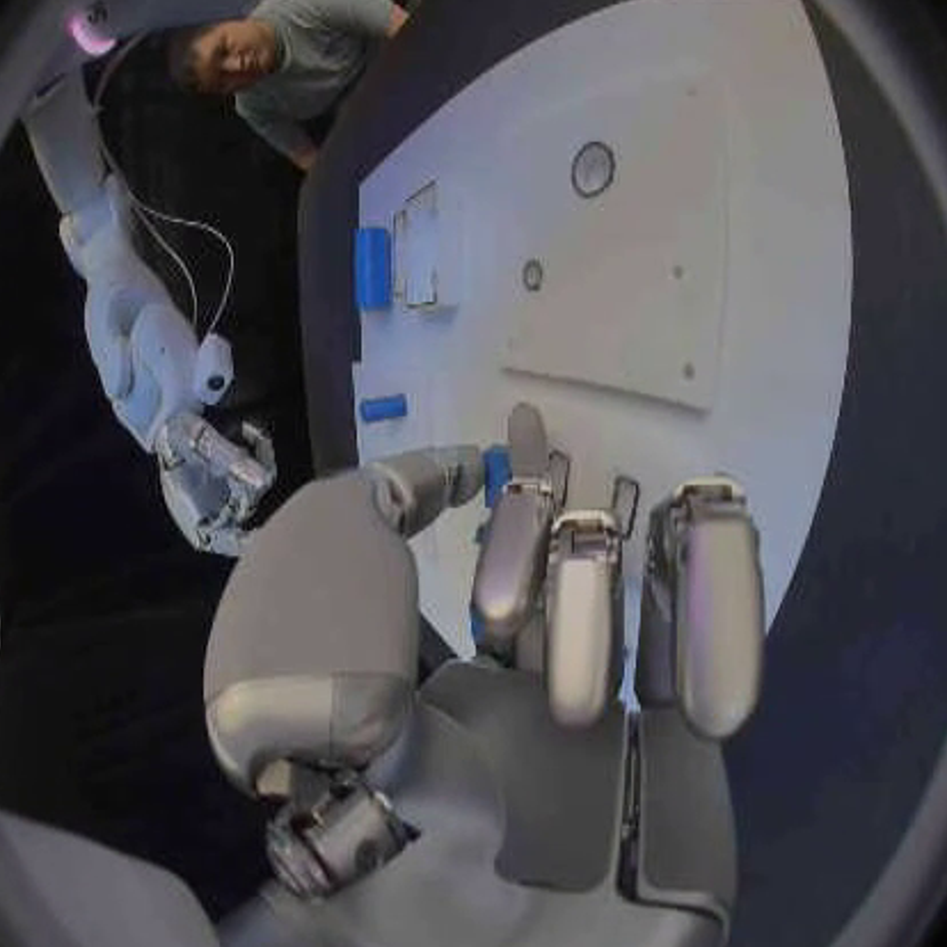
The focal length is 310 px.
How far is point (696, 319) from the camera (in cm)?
9.4
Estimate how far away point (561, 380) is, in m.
0.154
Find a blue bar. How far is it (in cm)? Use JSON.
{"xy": [371, 245], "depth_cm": 23.6}
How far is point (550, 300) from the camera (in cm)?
14.2
